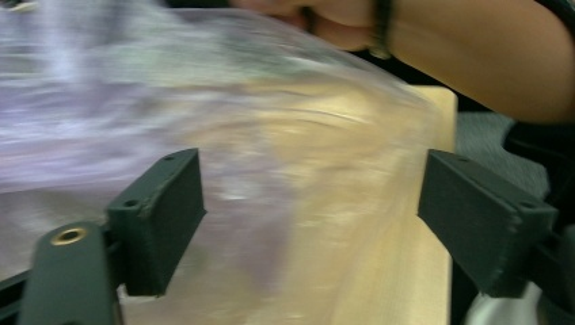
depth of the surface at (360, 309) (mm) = 241
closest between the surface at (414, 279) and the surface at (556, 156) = surface at (414, 279)
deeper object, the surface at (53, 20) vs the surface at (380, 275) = surface at (380, 275)
